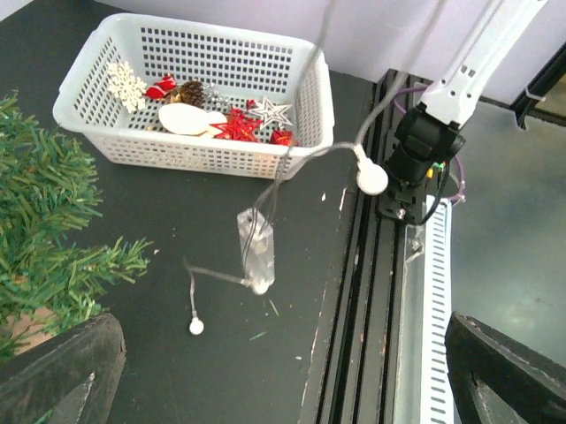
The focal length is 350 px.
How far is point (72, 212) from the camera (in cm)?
23.4
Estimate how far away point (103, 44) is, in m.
0.509
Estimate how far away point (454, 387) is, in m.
0.091
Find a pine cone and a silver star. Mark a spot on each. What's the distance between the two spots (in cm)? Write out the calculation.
Pine cone: at (191, 92), depth ≈ 57.6 cm
Silver star: at (270, 114), depth ≈ 59.7 cm
Gap in the image plane ≈ 13.4 cm
Depth gap = 59.7 - 57.6 = 2.1 cm
Straight-line distance = √(gap in the image plane² + depth gap²) = √(13.4² + 2.1²) = 13.6 cm
